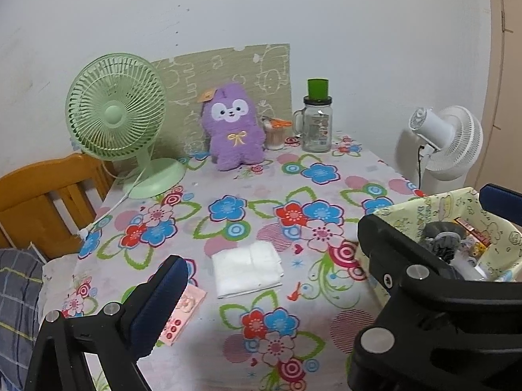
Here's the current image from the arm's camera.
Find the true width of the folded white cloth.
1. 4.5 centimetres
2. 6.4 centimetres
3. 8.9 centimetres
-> 3
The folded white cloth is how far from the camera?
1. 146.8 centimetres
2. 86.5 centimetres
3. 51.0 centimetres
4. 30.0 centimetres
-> 4
